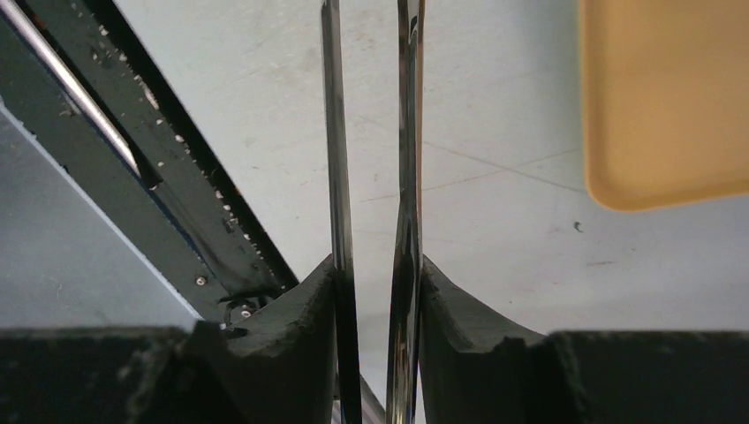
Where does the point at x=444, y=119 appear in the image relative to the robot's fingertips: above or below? above
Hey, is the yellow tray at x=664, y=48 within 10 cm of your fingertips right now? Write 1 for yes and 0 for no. 0
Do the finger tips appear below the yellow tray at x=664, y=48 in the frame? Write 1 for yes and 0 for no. 1
